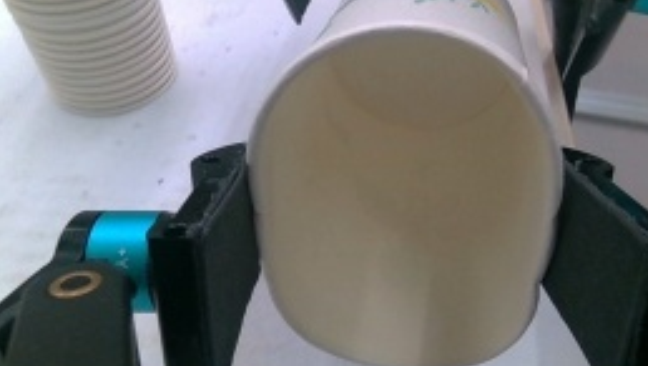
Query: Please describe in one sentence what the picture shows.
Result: The picture shows a close view into an empty, pale cup held between two black gripper jaws, with a stack of pale cups standing on a white surface at the upper left.
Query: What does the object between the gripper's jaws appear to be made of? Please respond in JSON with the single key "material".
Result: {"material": "paper"}
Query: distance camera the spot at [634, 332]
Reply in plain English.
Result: That's 7.2 cm.
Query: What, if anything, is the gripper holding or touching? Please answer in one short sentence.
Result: The gripper is holding a paper cup between its two jaws.
